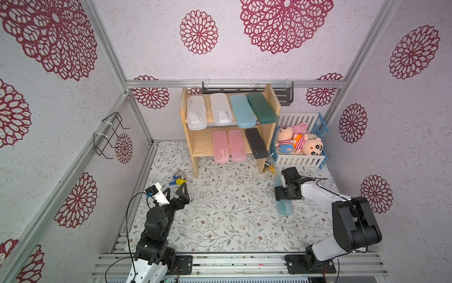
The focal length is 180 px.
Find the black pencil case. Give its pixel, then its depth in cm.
(258, 147), 89.0 cm
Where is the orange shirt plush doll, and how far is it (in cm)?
(302, 144), 105.2 cm
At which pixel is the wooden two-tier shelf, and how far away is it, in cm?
(269, 93), 78.5 cm
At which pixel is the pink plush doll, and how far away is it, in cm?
(286, 141), 106.2 cm
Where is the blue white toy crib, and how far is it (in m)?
(317, 126), 1.178 m
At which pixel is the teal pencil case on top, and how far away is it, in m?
(245, 116), 0.708 m
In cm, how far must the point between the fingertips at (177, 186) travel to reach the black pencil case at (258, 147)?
43.1
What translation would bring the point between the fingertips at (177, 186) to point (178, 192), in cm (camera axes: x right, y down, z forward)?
2.8, 0.8, -9.7
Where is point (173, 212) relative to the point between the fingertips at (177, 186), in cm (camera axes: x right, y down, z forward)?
1.0, 8.3, -9.7
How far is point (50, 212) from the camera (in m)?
0.533
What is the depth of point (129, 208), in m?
0.948
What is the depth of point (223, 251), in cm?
79.6
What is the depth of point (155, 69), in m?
0.905
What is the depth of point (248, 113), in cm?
71.8
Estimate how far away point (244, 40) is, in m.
0.804
